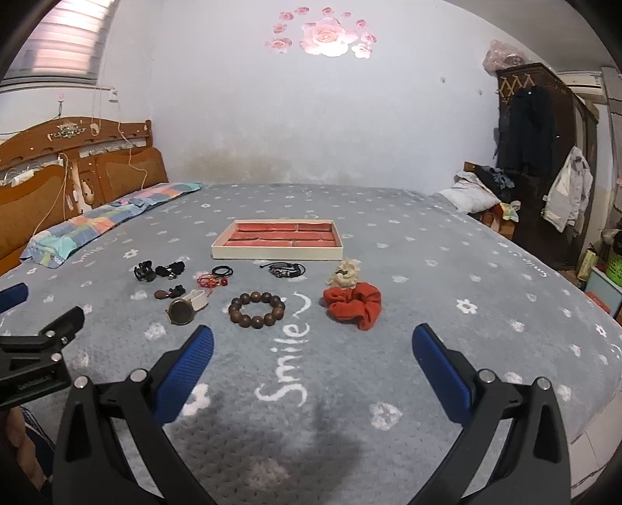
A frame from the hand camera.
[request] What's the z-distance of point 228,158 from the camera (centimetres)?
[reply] I'd say 167.3 centimetres.
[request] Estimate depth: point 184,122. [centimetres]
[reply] About 152.3 centimetres from the camera.
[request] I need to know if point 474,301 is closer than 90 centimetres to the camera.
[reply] yes
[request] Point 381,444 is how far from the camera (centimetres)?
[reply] Maybe 17.9 centimetres.
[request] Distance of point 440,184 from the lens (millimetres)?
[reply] 1749 millimetres or so.
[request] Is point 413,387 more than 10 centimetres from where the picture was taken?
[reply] yes
